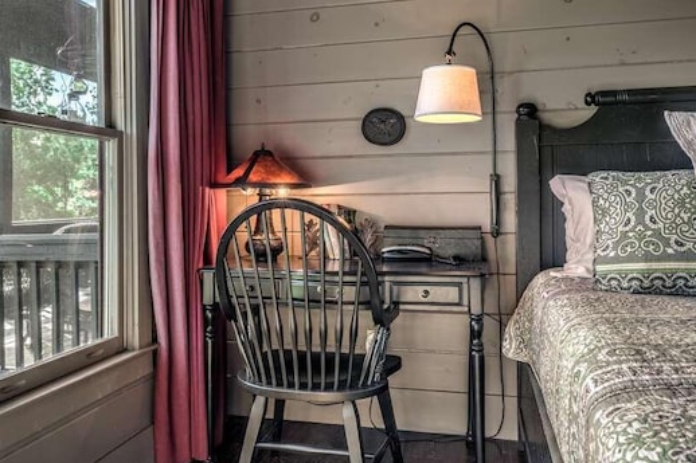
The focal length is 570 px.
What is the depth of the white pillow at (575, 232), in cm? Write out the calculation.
Opposite edges: (568, 175), (583, 277)
Physical span ≈ 39.0 cm
Apparent span = √((583 − 568)² + (277 − 175)²) = 103 px
Distance = focal length × physical span ÷ apparent span = 570 × 39.0 ÷ 103 = 215.8 cm
